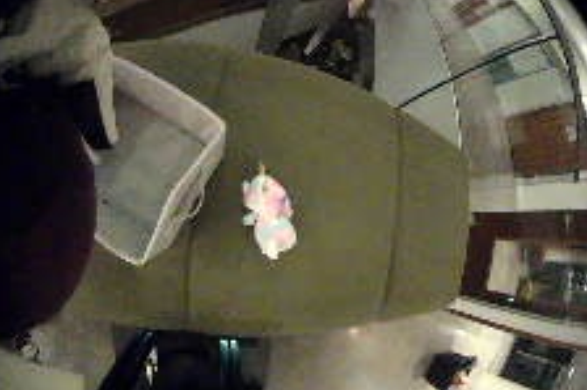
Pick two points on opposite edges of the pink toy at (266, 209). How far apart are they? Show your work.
Actual span ≈ 14.0 cm
Opposite edges: (249, 182), (290, 246)
Apparent span = √((290 - 249)² + (246 - 182)²) = 76 px
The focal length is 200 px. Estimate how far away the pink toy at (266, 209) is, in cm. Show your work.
Depth = focal length × actual span / apparent span = 200 × 14.0 / 76 = 36.8 cm
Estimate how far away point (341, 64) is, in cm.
335.2
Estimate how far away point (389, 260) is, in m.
0.558
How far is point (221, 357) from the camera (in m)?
0.421
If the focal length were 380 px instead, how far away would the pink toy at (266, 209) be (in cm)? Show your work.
Depth = focal length × actual span / apparent span = 380 × 14.0 / 76 = 70.0 cm
